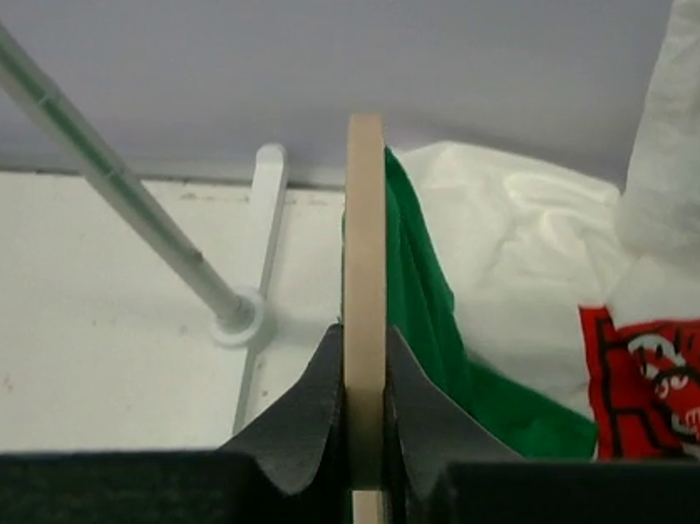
**Question:** Which is more close to camera, point (x=51, y=437) or point (x=330, y=34)?
**Answer:** point (x=330, y=34)

**Question:** What's the distance from my viewpoint to point (x=637, y=300)? No need to be exact.
**Answer:** approx. 496 mm

**Question:** Give me the depth of point (x=680, y=444). No need to be exact.
**Answer:** approx. 464 mm

**Question:** Which is the more faraway one, point (x=87, y=240) or point (x=607, y=51)?
**Answer:** point (x=87, y=240)

**Question:** Tell me the distance between point (x=330, y=34) and point (x=680, y=444). No need to be exact.
**Answer:** approx. 408 mm

**Question:** please estimate depth for point (x=556, y=342)
No need to be exact.
**Answer:** approx. 518 mm

